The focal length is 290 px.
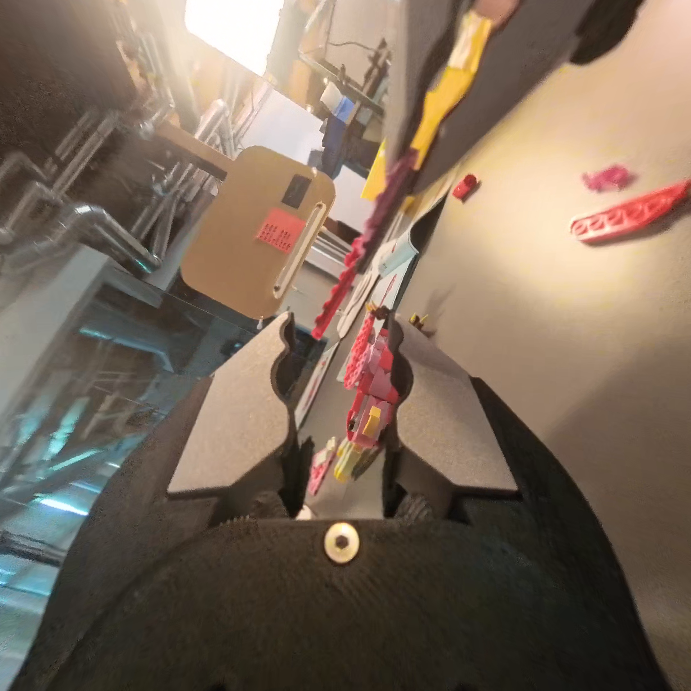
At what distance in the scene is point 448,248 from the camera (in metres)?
0.312

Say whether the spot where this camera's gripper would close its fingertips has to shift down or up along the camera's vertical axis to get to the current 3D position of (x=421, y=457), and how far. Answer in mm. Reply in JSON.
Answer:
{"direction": "down", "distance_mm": 42}

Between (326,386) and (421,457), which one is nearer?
(421,457)

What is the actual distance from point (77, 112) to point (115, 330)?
96.73 inches

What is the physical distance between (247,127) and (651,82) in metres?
6.140

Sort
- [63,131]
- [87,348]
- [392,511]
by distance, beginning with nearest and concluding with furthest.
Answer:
[392,511] → [63,131] → [87,348]

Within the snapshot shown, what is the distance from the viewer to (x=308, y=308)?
4.410 meters

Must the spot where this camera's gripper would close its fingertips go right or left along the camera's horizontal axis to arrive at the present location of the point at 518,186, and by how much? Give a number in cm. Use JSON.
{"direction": "right", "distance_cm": 14.1}

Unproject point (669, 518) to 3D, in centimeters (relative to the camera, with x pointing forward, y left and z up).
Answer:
(7.9, -8.8, -4.7)

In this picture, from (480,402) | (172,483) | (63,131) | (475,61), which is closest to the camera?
(172,483)

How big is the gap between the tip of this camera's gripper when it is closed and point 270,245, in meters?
0.521

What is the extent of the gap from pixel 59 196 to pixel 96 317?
1.642 m

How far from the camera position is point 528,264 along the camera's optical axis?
0.592 ft

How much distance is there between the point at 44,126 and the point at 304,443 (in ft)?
11.204

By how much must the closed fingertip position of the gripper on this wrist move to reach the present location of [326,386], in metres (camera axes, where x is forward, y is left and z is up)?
(0.380, 0.035, -0.091)

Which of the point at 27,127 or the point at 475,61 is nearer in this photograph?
the point at 475,61

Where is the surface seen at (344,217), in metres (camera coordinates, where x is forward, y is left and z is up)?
(4.889, 0.021, 2.152)

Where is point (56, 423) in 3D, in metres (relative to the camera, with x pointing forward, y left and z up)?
(3.581, 3.568, -0.963)

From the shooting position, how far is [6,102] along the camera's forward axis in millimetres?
1971

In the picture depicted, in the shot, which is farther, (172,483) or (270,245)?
(270,245)

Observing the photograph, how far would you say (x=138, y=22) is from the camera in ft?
7.107

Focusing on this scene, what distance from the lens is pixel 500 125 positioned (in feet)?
1.131

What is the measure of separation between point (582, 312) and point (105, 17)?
11.572 feet

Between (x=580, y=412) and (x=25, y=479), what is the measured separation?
5363 mm

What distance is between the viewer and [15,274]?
87.69 inches

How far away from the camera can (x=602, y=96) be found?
0.626 ft

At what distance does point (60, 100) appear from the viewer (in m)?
2.256
